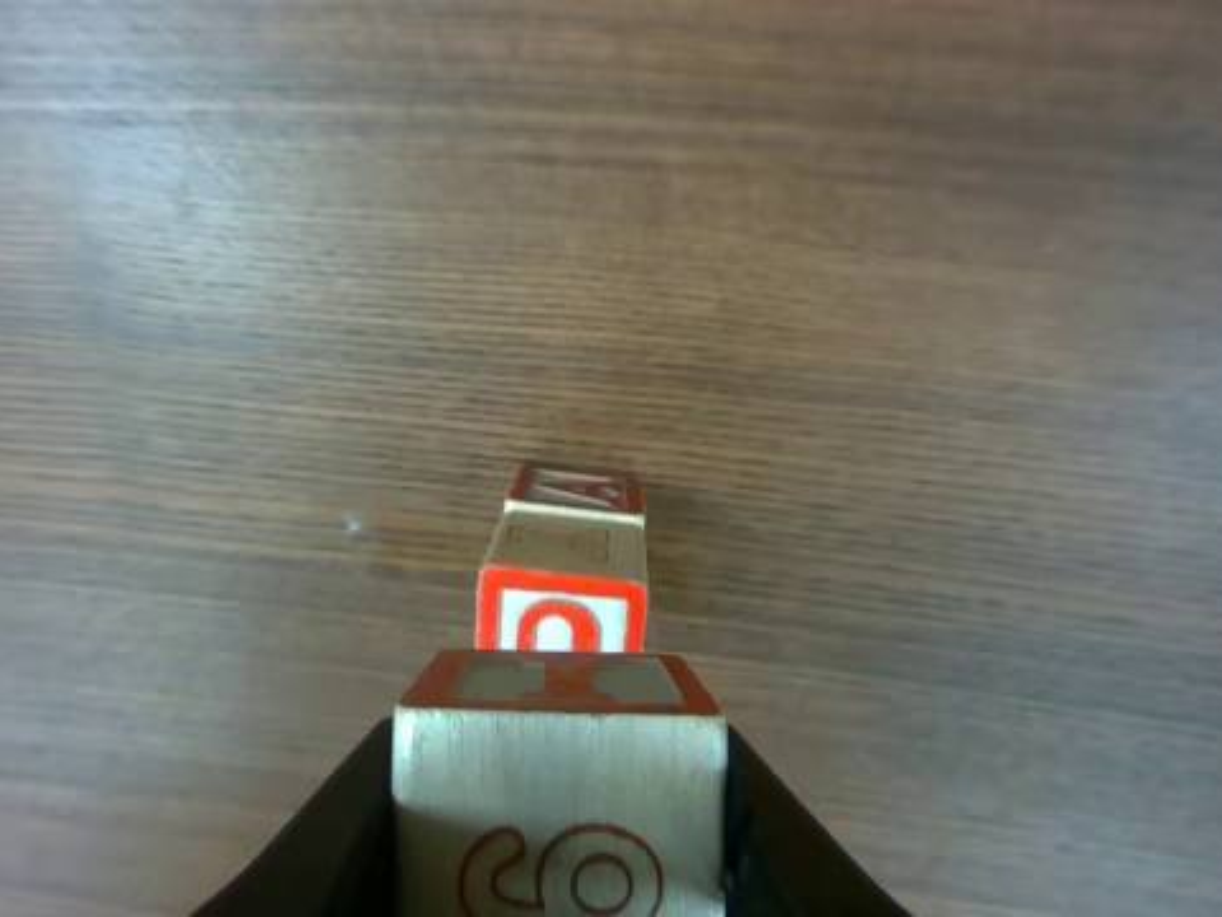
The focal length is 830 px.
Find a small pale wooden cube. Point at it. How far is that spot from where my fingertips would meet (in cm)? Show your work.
Where the fingertips would meet: at (555, 759), depth ≈ 9.5 cm
Small pale wooden cube: at (561, 747), depth ≈ 7.8 cm
Ahead = object depth − fingertip depth = 7.8 − 9.5 = -1.7 cm
Right of the fingertips ≈ 0.1 cm
Down from the fingertips ≈ -0.7 cm
Distance = √(ahead² + right² + down²) = √((-1.7)² + 0.1² + (-0.7)²) = 1.8 cm
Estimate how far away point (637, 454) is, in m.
0.201
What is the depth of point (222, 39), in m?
0.184
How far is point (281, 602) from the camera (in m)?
0.218
